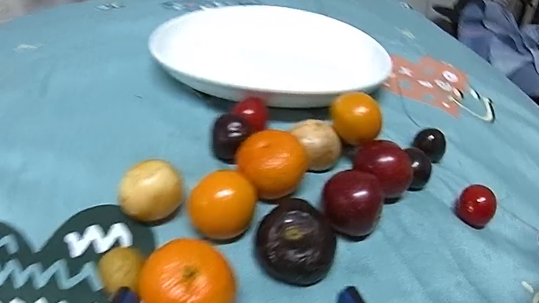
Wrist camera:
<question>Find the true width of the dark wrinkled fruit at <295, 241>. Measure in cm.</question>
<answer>roughly 4.6 centimeters</answer>
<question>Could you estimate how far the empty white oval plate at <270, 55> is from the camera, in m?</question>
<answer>Roughly 0.363 meters.</answer>
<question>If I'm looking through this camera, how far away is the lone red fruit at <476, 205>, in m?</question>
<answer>I'd estimate 0.197 meters.</answer>
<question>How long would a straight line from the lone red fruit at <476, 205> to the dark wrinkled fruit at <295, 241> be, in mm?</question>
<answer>Estimated: 142 millimeters.</answer>
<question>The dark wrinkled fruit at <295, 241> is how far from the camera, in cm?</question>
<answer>It's about 17.5 centimeters away.</answer>
